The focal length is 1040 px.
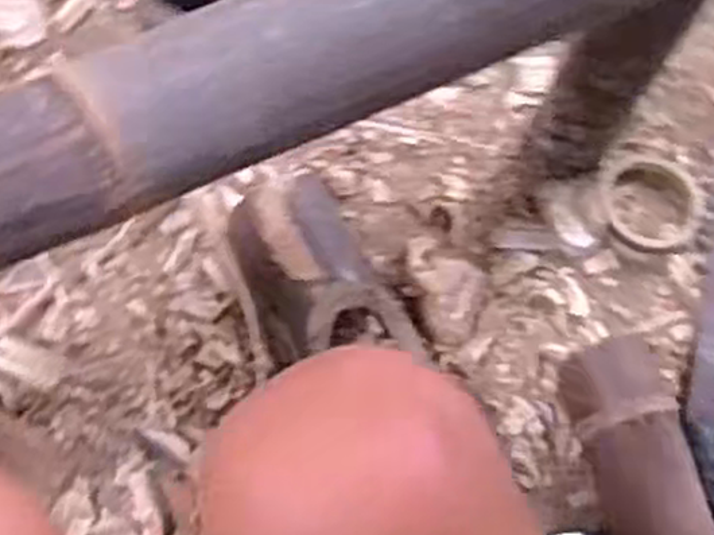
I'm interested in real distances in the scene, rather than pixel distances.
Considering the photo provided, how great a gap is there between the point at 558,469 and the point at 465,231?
19.0 centimetres

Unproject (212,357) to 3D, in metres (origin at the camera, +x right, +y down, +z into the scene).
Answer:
(-0.108, 0.067, 0.764)

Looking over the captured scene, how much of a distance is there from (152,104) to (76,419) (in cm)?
32.9

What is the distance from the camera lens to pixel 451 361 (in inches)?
30.99

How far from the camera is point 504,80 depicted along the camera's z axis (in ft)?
2.84

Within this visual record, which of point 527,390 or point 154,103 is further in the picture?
point 527,390

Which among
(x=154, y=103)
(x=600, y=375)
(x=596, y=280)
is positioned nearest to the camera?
(x=154, y=103)

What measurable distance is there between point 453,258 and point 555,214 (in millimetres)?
88

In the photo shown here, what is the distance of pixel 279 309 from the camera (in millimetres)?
762

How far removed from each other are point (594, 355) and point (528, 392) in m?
0.06

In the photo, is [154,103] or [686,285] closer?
[154,103]

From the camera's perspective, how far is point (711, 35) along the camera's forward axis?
2.909 ft

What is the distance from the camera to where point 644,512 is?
703 millimetres

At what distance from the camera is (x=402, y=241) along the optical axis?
0.81 m

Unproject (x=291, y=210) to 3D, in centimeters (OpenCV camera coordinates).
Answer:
(-4.8, -4.1, 75.7)

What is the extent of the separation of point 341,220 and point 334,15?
30.1 centimetres

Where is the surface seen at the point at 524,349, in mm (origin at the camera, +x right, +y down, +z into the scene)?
(123, 61, 787)

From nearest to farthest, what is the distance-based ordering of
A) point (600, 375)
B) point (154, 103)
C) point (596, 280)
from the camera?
1. point (154, 103)
2. point (600, 375)
3. point (596, 280)

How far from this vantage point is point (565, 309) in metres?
0.81

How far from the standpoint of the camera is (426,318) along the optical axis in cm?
79.3

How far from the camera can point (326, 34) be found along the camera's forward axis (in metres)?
0.52

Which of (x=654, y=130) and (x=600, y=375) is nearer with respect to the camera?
(x=600, y=375)

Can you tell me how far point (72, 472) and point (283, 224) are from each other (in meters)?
0.23
